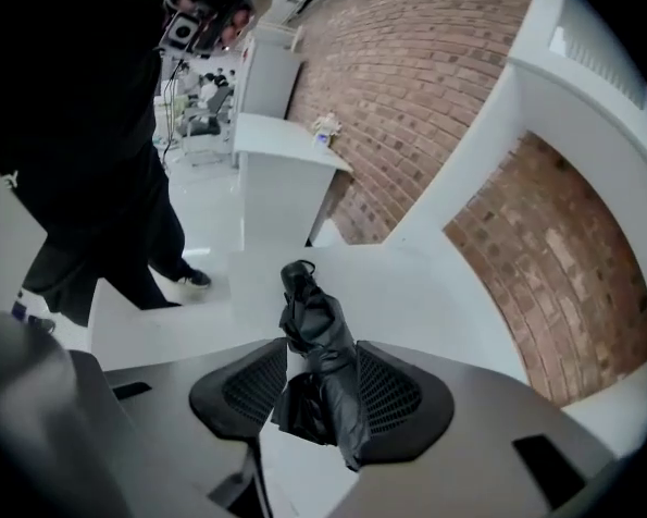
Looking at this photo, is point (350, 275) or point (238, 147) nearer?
point (350, 275)

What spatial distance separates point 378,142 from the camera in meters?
0.704

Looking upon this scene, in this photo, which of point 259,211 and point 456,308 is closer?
point 456,308

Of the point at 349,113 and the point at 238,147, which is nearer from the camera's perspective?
the point at 238,147

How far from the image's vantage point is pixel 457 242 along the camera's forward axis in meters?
0.490

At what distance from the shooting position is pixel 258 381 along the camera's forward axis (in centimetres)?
7.4

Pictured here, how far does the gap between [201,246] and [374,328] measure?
1178mm

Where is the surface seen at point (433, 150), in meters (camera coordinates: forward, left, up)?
(0.502, -0.425, 0.417)

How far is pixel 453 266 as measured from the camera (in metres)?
0.432

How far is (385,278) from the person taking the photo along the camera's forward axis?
34.4cm

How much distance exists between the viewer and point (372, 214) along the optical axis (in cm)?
83.1

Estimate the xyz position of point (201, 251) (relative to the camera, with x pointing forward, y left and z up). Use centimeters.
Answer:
(94.8, 81.5, 4.9)

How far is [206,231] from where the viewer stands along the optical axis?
3.418 feet

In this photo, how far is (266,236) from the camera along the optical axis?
40.75 inches

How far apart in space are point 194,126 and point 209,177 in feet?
2.095

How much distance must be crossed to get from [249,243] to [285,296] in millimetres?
917

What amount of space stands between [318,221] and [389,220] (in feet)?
1.978

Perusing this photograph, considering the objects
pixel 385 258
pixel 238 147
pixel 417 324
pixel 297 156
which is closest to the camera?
pixel 417 324

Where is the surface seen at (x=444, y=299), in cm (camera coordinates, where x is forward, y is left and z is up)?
(38.6, -32.9, -11.0)

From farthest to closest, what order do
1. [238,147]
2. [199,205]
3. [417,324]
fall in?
1. [199,205]
2. [238,147]
3. [417,324]

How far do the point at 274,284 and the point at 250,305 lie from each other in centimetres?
4.8

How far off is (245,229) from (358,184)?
2.318ft

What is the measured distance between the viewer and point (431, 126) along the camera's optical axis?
47.9 centimetres
